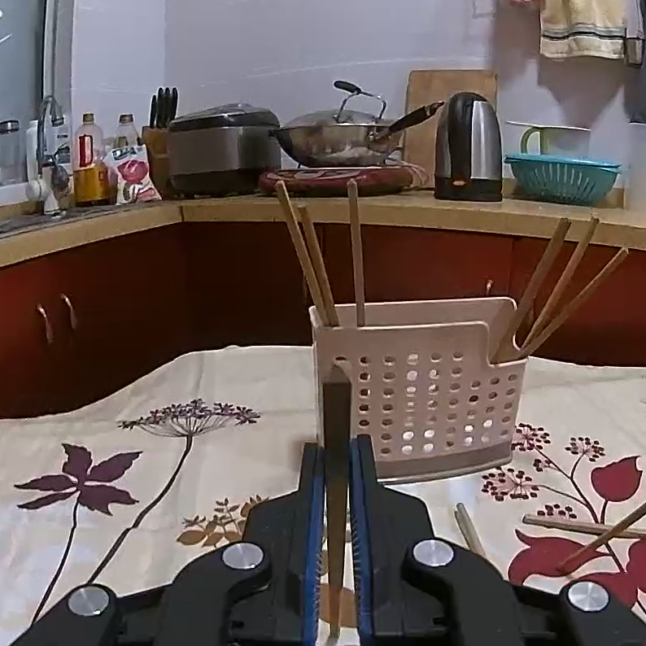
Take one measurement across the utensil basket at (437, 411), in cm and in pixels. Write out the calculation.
Actual size ≈ 15.9 cm
Edge pixels: (416, 301), (425, 479)
Size in the image = √((425 - 416)² + (479 - 301)²) = 178 px
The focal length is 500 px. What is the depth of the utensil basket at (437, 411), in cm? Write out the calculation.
Distance = focal length · actual size / size in the image = 500 · 15.9 / 178 = 44.7 cm
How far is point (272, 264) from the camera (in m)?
1.025
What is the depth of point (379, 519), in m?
0.087
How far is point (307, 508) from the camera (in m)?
0.090
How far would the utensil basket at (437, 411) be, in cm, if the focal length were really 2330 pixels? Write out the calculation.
Distance = focal length · actual size / size in the image = 2330 · 15.9 / 178 = 208.1 cm
